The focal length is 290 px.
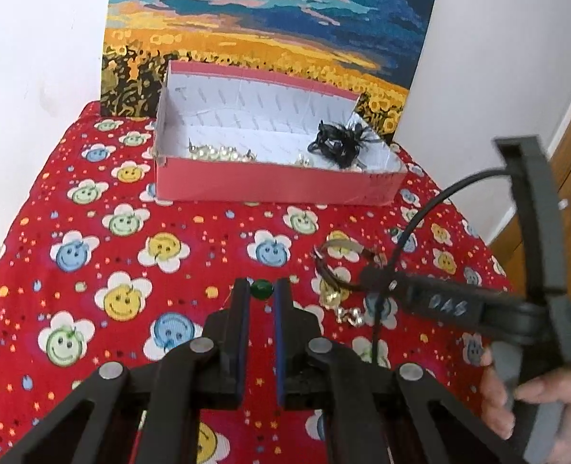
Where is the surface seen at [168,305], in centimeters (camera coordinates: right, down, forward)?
(-7.9, 5.1, 18.4)

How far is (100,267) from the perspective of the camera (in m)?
0.183

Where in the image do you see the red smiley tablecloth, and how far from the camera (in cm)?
(112, 256), 19.2 cm

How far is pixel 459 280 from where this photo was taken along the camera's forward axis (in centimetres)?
29.1

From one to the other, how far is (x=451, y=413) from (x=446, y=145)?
2.318 ft

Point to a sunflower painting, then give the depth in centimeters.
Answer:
[265,17], 31.7 centimeters

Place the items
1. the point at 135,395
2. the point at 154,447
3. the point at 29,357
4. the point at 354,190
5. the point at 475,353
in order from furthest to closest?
the point at 354,190
the point at 475,353
the point at 29,357
the point at 135,395
the point at 154,447

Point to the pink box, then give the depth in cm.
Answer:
(275, 187), 27.4 cm

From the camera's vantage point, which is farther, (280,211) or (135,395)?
(280,211)

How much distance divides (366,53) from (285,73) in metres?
0.139

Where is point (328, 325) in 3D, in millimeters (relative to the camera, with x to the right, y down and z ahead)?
(32, 69, 209)

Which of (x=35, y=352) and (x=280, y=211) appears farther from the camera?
(x=280, y=211)

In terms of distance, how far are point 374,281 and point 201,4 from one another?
0.376 metres

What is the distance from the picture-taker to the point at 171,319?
0.176 metres

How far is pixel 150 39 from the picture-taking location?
0.953ft

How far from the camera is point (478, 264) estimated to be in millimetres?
323

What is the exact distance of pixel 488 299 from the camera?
0.369ft

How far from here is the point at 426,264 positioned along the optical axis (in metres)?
0.296

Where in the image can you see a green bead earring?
(263, 290)

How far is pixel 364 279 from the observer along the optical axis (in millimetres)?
219

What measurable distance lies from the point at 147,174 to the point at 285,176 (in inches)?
5.46
